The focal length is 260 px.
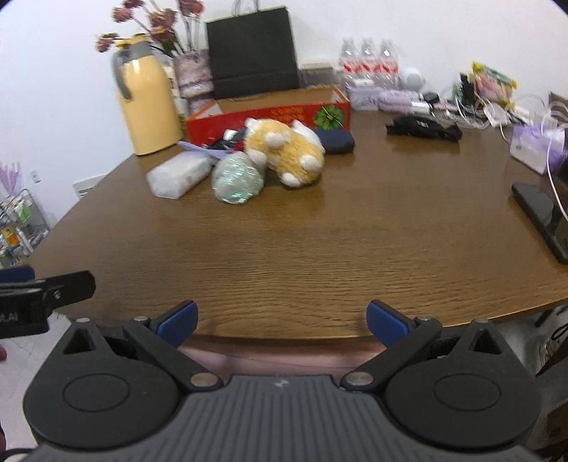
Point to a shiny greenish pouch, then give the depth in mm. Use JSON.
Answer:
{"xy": [237, 178], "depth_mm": 293}

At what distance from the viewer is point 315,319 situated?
180 mm

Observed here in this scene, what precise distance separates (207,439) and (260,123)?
0.983 feet

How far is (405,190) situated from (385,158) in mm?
99

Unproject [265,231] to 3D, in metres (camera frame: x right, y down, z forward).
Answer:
(-0.018, -0.007, 0.265)

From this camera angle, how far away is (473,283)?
0.18 meters

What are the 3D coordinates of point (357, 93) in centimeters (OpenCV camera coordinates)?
(20.0, -39.6, 62.6)

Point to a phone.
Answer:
[543, 217]

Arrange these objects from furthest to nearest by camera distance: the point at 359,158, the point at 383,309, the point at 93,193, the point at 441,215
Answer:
the point at 93,193 > the point at 359,158 > the point at 441,215 > the point at 383,309

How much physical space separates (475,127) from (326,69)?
0.42 metres

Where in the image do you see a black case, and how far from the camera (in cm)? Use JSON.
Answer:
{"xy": [422, 128], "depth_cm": 42.6}

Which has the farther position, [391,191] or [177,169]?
[177,169]

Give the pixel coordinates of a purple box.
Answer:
(536, 149)

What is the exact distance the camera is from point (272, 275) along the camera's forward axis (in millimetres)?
218

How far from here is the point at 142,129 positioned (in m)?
0.53

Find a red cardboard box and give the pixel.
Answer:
(270, 116)

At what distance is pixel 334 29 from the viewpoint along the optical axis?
60.8 centimetres

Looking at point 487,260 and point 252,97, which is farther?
point 252,97

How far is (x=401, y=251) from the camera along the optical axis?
0.718ft

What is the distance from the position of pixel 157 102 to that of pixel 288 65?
359mm

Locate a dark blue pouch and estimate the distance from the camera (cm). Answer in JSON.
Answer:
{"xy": [336, 140], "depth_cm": 38.9}

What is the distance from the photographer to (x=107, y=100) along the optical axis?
0.78m

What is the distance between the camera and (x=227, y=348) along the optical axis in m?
0.18
